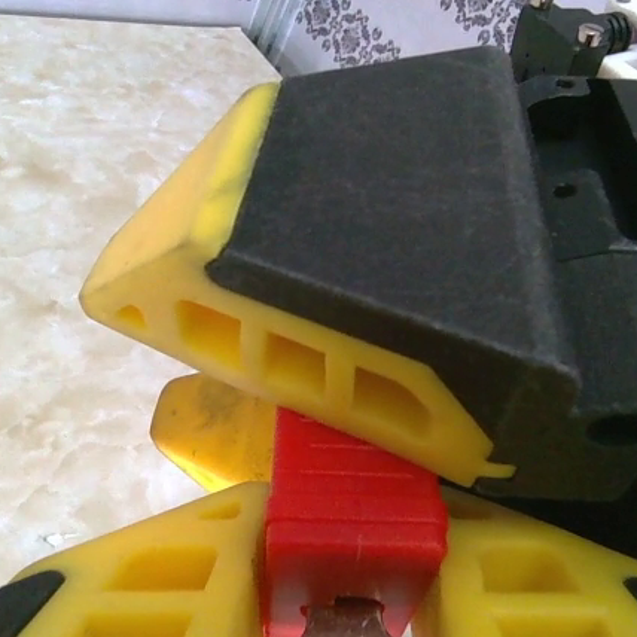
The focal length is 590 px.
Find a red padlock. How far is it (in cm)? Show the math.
Location: (353, 496)
Endpoints: (266, 527), (447, 539)
Apparent size = sqrt((447 - 266)^2 + (539 - 527)^2) = 181 px
True size: about 2.0 cm
Distance = focal length * true size / apparent size = 590 * 2.0 / 181 = 6.5 cm
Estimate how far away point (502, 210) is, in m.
0.061
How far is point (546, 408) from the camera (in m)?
0.053
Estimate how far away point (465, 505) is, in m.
0.081
